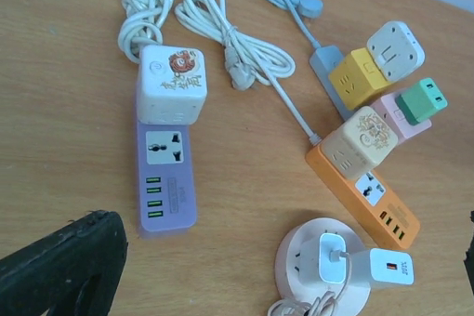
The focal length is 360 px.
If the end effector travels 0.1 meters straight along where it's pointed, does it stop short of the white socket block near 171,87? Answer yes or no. Yes.
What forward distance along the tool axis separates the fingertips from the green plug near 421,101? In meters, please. 0.306 meters.
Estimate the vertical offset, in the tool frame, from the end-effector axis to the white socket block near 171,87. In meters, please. 0.054 meters down.
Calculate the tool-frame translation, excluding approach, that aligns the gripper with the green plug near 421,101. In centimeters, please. 14.3 centimeters right; 10.7 centimeters down.
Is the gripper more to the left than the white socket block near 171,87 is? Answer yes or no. No.
